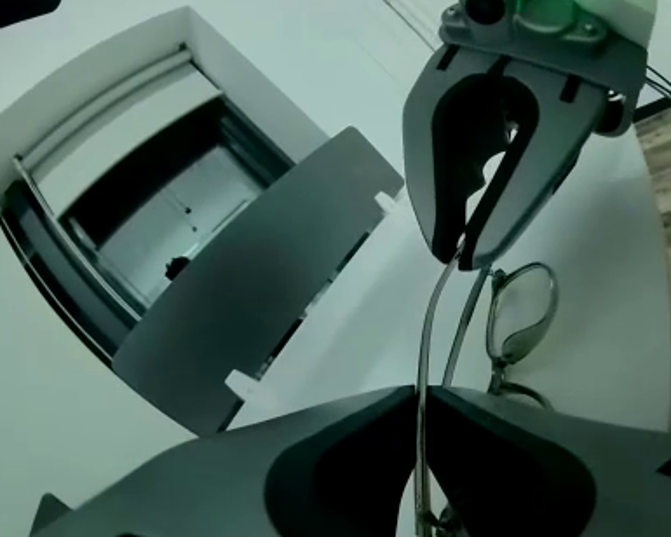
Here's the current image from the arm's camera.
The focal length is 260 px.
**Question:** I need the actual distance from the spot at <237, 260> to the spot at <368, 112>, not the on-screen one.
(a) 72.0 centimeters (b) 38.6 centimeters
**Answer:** a

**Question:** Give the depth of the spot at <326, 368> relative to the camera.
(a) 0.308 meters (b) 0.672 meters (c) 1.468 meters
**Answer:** a

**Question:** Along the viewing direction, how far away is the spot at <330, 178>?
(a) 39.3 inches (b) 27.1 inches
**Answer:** b

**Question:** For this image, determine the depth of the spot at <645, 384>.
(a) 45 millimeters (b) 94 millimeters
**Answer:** a

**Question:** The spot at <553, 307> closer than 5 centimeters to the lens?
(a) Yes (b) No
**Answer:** b

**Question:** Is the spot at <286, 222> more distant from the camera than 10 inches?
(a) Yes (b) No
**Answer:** a

